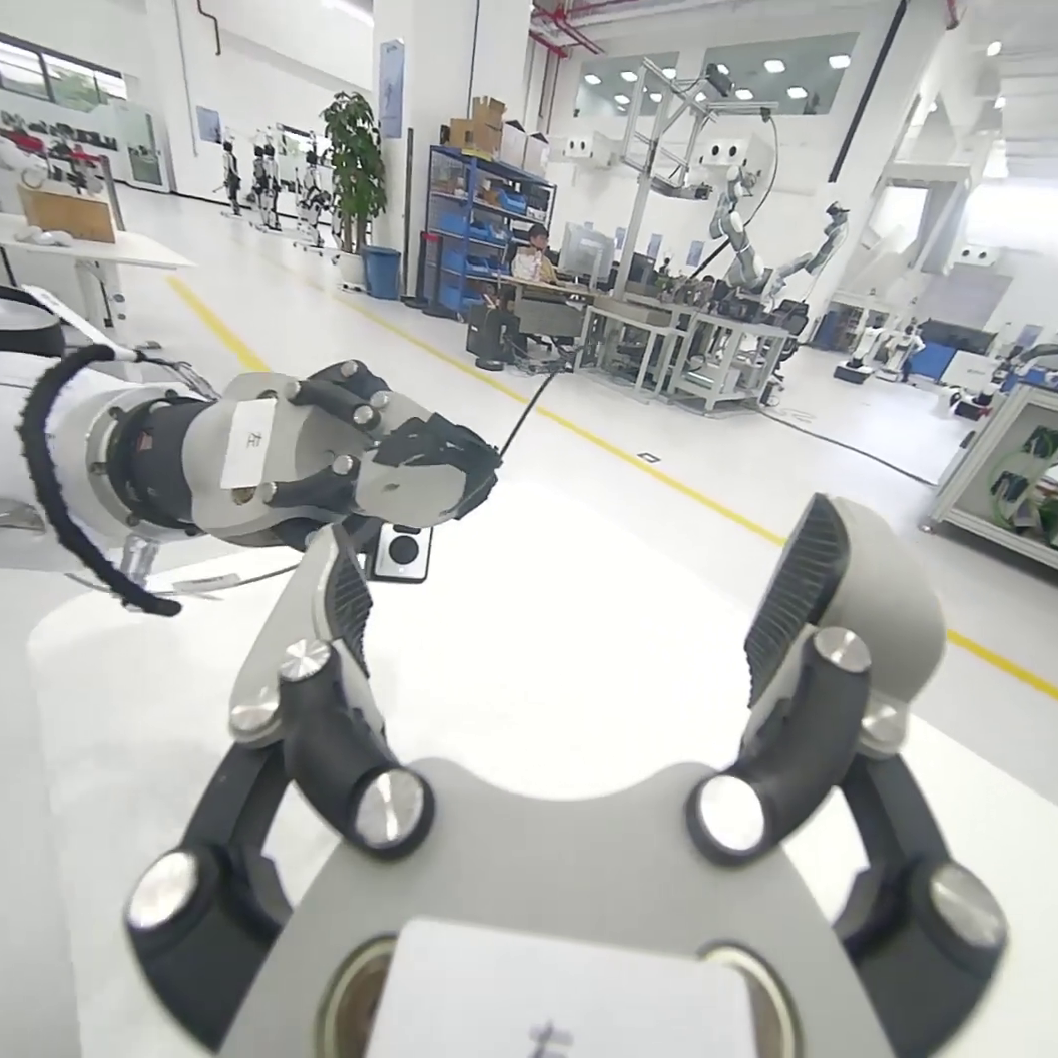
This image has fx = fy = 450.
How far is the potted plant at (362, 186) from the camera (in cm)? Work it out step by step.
Real size: about 50.9 cm
Edges: (334, 190), (383, 184)
Apparent size = sqrt((383 - 334)^2 + (190 - 184)^2) = 49 px
Depth = focal length * real size / apparent size = 450 * 50.9 / 49 = 467.4 cm
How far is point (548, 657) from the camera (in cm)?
44.9
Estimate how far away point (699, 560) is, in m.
1.941
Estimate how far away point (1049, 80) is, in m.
4.091
